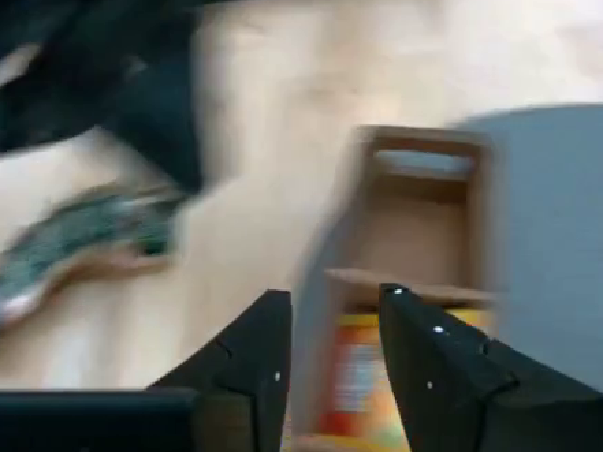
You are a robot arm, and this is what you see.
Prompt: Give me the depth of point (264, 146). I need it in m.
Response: about 0.326 m

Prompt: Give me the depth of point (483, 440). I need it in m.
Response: about 0.061 m

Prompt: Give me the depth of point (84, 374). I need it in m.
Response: about 0.251 m

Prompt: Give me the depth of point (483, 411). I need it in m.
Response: about 0.061 m

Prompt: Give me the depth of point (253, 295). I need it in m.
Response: about 0.265 m

